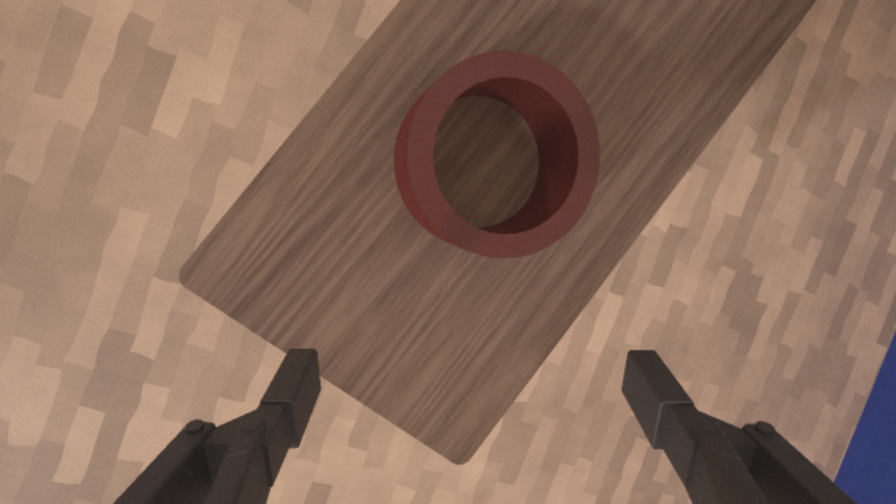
How should the jaws travel relative to themselves to get to the roll of tape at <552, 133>?
A: 5 centimeters right, 7 centimeters up, 13 centimeters forward
B: 5 centimeters left, 7 centimeters up, 13 centimeters forward
C: 5 centimeters right, 7 centimeters down, 13 centimeters forward
D: 5 centimeters left, 7 centimeters down, 13 centimeters forward
A: 5 centimeters right, 7 centimeters up, 13 centimeters forward
From what the wrist cam shows, up or down to be dead-on the point at <542, 441>?
A: down
B: up
A: down
What move in the plane at right angles to the fingers makes the tool tip face the point at <324, 252> head-on?
A: 8 centimeters right, 0 centimeters up
B: 8 centimeters left, 0 centimeters up
B: 8 centimeters left, 0 centimeters up
What's the hand-relative offset to the point at <419, 193>?
A: 2 centimeters right, 5 centimeters down, 8 centimeters forward
B: 2 centimeters right, 5 centimeters up, 8 centimeters forward
C: 2 centimeters left, 5 centimeters up, 8 centimeters forward
D: 2 centimeters left, 5 centimeters down, 8 centimeters forward
C: 2 centimeters left, 5 centimeters up, 8 centimeters forward
tcp to the point at <542, 441> along the approach axis, how far
A: 22 centimeters
B: 11 centimeters
B: 11 centimeters
Robot self-check: advance 30 centimeters in gripper direction; still short of the point at <324, 252>?
A: No
B: Yes
A: No
